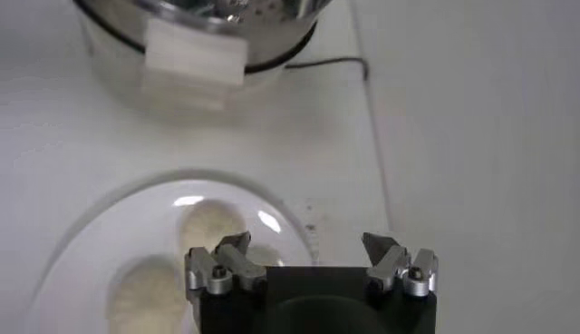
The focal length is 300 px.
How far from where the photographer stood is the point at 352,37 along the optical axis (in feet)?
1.722

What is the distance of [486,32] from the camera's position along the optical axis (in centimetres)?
38.4

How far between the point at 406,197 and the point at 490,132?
0.511 ft

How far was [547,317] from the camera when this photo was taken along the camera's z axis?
0.332 meters

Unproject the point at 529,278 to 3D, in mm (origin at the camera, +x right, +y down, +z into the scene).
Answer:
(280, 130, 348)

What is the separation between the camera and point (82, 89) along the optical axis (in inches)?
14.74

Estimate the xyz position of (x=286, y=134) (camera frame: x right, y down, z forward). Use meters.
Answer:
(-0.010, -0.050, 0.443)

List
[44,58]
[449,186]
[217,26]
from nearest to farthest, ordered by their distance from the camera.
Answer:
1. [217,26]
2. [44,58]
3. [449,186]

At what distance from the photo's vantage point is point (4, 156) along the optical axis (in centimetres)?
33.5

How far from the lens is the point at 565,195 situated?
1.004 ft

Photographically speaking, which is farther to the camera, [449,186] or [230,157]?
[449,186]

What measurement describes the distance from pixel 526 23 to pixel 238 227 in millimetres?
420

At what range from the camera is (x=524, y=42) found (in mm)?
339

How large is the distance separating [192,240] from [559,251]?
414mm

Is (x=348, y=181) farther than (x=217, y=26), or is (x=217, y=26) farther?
(x=348, y=181)

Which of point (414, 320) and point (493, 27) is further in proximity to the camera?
point (493, 27)

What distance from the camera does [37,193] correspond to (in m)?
0.335

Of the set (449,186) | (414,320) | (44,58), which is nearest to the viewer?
(414,320)

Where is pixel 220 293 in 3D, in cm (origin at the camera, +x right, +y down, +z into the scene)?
(-3.4, 5.9, 13.9)

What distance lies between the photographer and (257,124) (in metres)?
0.433

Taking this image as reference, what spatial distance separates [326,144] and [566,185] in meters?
0.284

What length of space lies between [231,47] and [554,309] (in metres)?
0.445

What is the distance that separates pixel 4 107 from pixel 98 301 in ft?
0.824
